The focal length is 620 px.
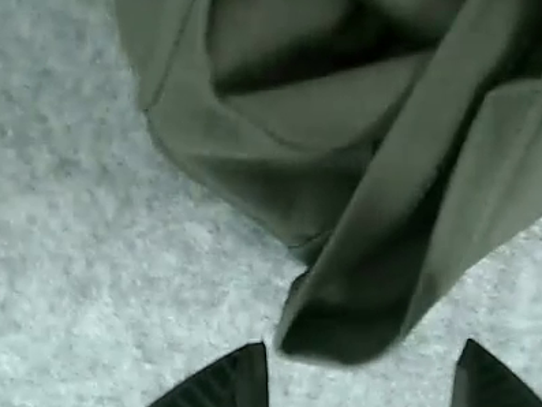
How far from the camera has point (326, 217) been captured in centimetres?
14.8

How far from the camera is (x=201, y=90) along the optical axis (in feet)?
0.459

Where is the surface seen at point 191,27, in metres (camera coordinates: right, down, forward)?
(-0.017, -0.037, 0.136)

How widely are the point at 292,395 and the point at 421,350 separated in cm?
4.1

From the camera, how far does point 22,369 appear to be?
0.189 m

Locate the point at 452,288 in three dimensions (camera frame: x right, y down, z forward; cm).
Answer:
(5.1, 2.4, 16.8)

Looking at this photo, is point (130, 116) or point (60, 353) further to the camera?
point (60, 353)

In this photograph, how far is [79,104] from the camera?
16.1cm

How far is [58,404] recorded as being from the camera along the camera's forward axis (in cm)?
19.2

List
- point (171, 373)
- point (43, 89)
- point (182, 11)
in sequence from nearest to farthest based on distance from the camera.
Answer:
1. point (182, 11)
2. point (43, 89)
3. point (171, 373)

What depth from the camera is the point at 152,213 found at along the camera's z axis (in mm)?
169

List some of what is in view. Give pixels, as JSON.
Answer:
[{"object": "shirt", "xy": [346, 313]}]

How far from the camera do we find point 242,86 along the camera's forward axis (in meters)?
0.141

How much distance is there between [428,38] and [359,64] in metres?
0.016

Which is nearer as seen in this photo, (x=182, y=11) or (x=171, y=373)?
(x=182, y=11)

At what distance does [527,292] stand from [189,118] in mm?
103

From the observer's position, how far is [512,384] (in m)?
0.108

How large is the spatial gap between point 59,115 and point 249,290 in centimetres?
6.7
